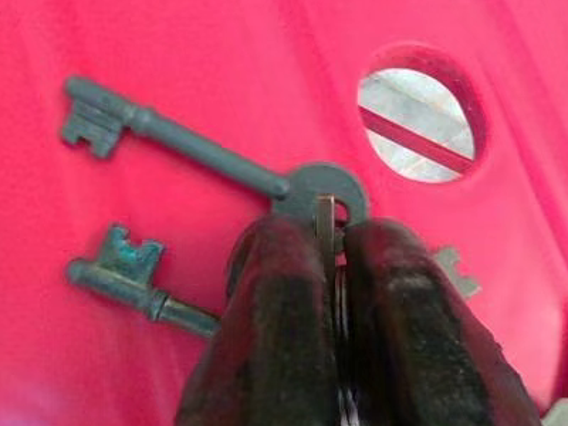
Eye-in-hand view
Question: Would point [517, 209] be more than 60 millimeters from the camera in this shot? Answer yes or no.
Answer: Yes

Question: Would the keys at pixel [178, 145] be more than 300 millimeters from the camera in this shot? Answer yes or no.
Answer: No

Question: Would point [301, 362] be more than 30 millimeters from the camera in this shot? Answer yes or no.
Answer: Yes

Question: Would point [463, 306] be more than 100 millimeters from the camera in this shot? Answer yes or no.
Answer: No

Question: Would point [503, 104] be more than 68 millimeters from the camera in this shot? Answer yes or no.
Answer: Yes

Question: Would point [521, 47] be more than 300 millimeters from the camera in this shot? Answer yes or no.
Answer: No

